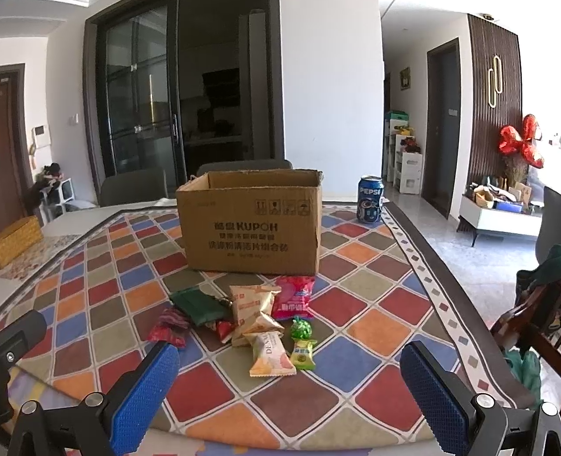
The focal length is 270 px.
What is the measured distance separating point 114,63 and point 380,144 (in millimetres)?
2060

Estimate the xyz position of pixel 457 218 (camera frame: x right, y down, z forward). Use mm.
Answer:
(1822, -146, 2373)

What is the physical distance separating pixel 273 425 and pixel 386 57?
5.236 metres

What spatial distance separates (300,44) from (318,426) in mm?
1709

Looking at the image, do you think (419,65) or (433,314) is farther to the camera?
(419,65)

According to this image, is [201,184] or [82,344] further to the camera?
[201,184]

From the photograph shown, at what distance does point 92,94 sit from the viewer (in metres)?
1.590

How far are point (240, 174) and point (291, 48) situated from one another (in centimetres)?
126.4

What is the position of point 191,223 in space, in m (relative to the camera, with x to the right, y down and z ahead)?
(-0.147, -0.009, 0.432)

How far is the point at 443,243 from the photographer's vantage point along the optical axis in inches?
82.79

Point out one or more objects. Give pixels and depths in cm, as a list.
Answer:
- pink packet (293,298): 34.9 cm
- dark green pouch (198,308): 33.0 cm
- green sweet (301,331): 30.1 cm
- Pepsi can (370,199): 61.8 cm

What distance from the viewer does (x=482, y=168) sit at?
2.077 m

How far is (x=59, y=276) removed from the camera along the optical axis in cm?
48.4

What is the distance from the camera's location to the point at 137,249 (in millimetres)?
577

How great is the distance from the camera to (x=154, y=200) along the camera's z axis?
38.43 inches

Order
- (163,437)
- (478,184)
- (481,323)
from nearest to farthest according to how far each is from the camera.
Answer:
(163,437) < (481,323) < (478,184)

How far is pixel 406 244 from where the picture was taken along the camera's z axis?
535mm

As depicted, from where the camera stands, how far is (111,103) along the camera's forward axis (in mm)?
1680
